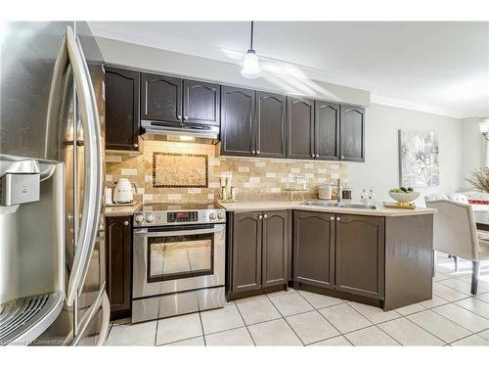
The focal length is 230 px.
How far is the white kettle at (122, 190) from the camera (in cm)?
215.2
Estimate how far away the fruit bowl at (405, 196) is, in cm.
226.0
